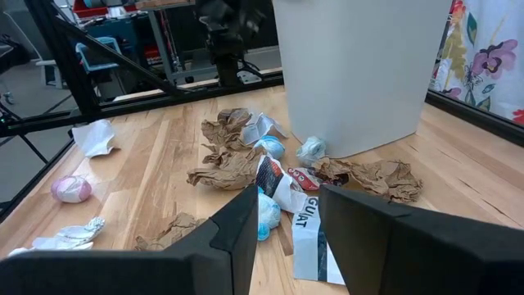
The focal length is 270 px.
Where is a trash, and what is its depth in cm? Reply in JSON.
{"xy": [312, 151], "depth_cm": 36.3}
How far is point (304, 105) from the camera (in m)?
0.400
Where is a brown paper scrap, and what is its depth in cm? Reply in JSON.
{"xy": [184, 224], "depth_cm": 31.9}
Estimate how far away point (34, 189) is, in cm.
42.5
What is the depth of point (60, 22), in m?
0.565
